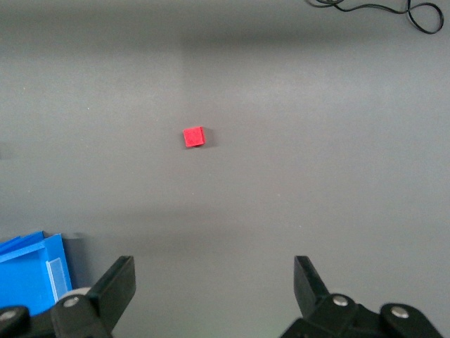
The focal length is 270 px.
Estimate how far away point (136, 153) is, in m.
0.607
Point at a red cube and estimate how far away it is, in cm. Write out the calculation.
Pixel: (194, 136)
Edge pixels: (192, 128), (196, 146)
Size in pixels = √((196 − 192)² + (146 − 128)²) = 18 px
Actual size ≈ 3.8 cm
Depth = focal length × actual size / size in pixels = 270 × 3.8 / 18 = 57.0 cm
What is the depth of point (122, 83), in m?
0.587
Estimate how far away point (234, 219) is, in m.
0.620
